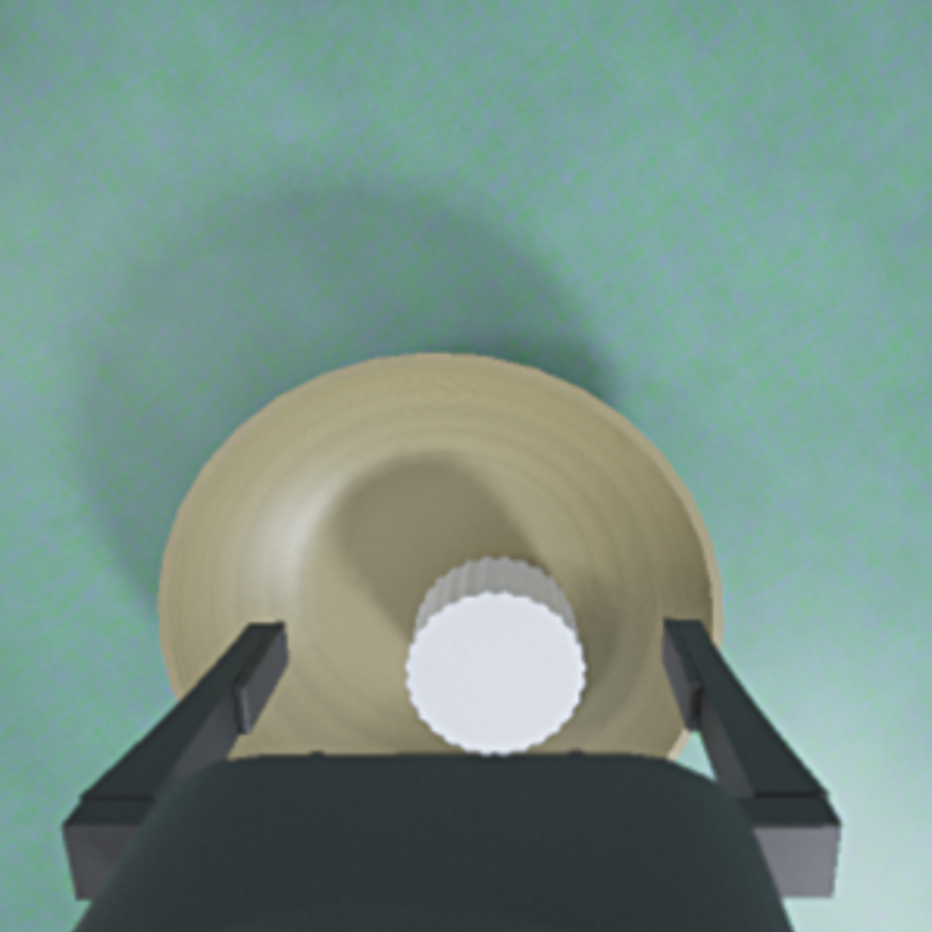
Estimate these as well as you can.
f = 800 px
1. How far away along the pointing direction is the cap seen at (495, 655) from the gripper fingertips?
~6.0 centimeters
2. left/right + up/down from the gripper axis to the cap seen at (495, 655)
0.3 centimeters right; 3.6 centimeters down
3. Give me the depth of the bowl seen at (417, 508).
~25.8 centimeters
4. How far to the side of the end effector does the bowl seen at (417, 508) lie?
2.3 centimeters left
